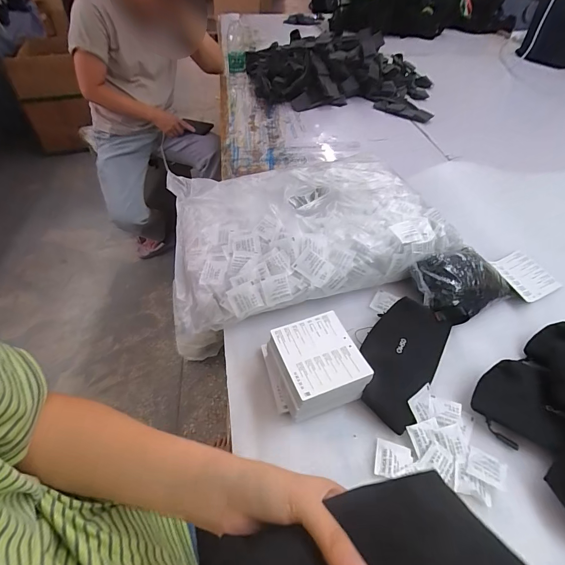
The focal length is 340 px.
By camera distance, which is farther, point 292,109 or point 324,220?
point 292,109

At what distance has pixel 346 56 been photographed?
1.22 m

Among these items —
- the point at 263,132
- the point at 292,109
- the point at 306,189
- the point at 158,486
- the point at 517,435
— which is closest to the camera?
the point at 158,486

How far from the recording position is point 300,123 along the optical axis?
1.09 metres

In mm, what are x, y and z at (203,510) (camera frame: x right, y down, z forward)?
(-58, 168, 251)

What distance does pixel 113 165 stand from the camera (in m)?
1.25

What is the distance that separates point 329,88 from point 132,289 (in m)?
1.24

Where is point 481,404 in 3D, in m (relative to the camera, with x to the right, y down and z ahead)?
(0.240, 0.148, 0.412)

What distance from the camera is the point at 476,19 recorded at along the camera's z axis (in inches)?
85.26

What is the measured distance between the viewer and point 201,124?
1379mm

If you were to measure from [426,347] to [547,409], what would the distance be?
0.495ft

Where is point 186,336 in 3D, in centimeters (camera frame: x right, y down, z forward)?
(-36.4, 20.3, 129.2)

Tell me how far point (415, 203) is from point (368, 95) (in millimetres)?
831

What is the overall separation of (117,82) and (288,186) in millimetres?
1080

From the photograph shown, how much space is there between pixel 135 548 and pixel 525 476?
0.40 meters

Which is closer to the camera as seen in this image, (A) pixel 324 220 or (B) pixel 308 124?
(A) pixel 324 220

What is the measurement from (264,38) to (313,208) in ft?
5.80

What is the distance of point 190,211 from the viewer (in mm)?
615

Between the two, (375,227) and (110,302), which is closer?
(375,227)

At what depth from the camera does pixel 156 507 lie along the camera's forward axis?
269 millimetres

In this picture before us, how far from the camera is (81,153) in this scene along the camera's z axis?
239.9cm

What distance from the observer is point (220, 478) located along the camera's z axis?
10.02 inches

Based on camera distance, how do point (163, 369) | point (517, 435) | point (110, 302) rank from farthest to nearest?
point (110, 302) > point (163, 369) > point (517, 435)
